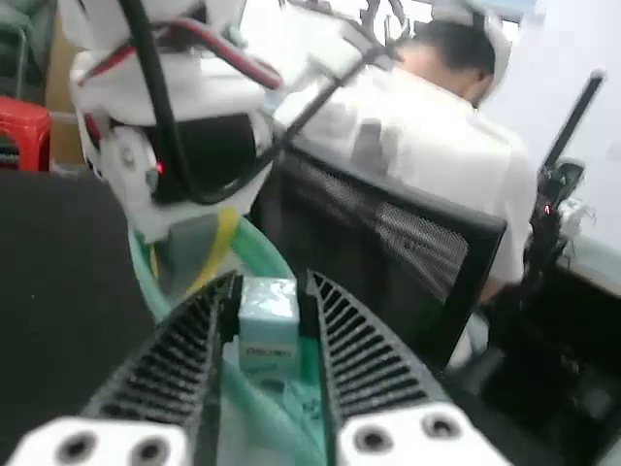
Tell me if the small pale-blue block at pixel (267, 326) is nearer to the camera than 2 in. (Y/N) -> N
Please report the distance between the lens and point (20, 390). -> I'd say 11.5 in.
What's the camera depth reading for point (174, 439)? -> About 2.9 in.
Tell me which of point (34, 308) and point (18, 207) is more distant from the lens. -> Point (18, 207).
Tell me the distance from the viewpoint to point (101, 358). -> It's 13.5 in away.
